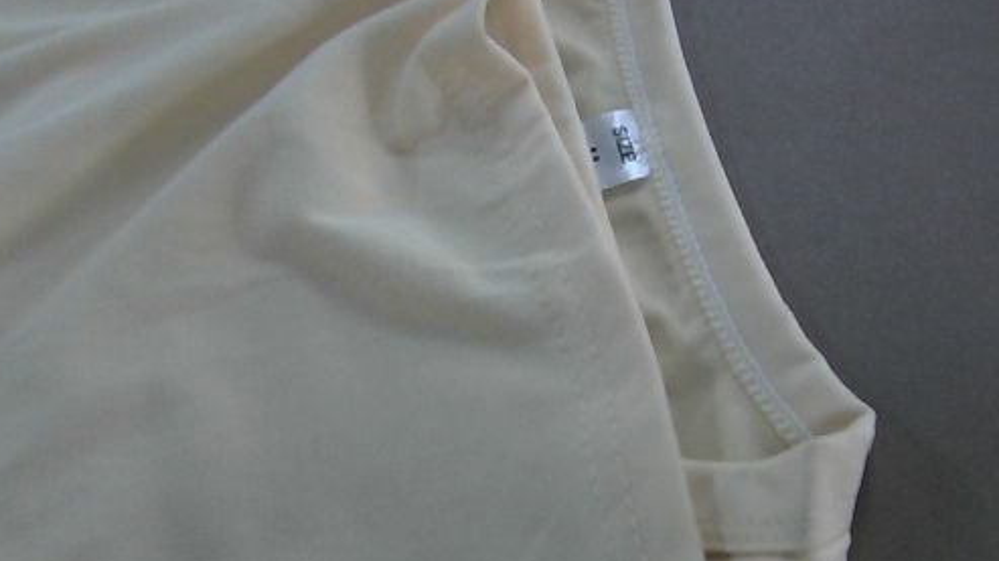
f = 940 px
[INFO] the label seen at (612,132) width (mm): 12
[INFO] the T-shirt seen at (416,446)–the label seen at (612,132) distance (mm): 86
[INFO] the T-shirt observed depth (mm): 193
